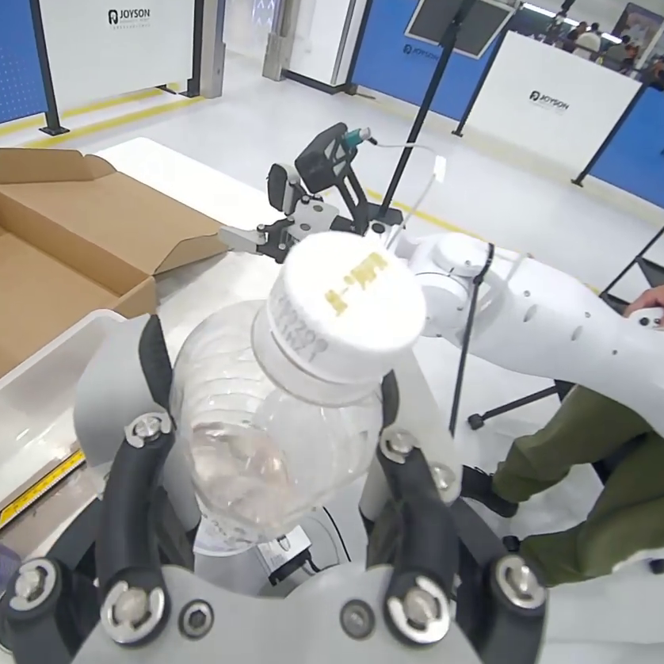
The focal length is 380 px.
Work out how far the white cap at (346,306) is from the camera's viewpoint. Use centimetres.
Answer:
7.8 cm
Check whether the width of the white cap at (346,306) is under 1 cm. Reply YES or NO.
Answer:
NO
